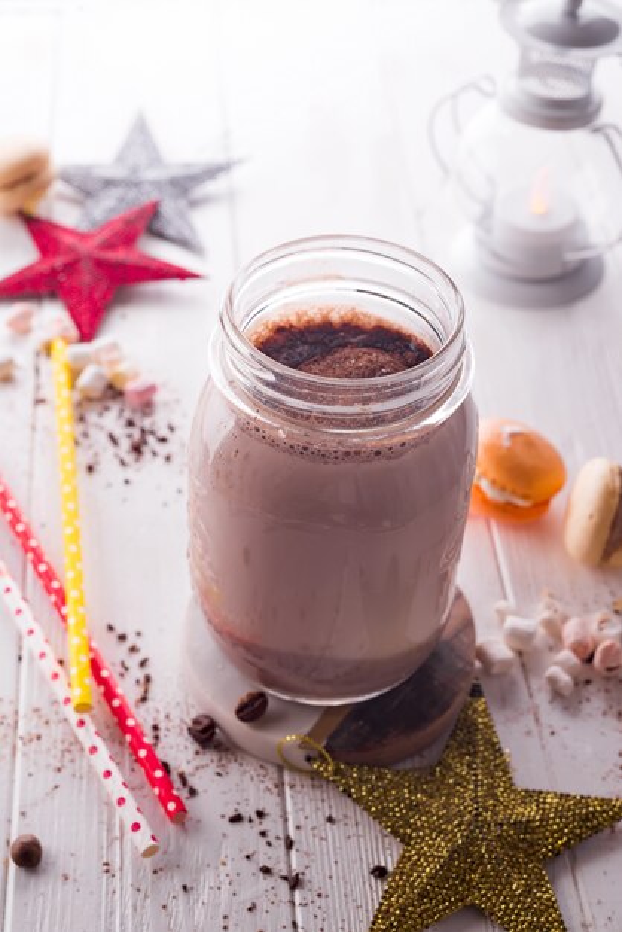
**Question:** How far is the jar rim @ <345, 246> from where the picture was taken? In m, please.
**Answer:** Approximately 0.592 metres.

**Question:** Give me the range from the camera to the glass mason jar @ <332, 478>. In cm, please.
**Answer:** Estimated at 54.5 centimetres.

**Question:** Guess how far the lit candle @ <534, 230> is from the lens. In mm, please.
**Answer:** That's 786 millimetres.

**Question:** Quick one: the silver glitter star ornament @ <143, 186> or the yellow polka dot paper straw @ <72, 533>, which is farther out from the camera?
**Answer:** Probably the silver glitter star ornament.

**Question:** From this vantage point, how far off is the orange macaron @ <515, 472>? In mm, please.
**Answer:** Close to 672 millimetres.

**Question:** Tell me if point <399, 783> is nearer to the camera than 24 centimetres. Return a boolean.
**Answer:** false

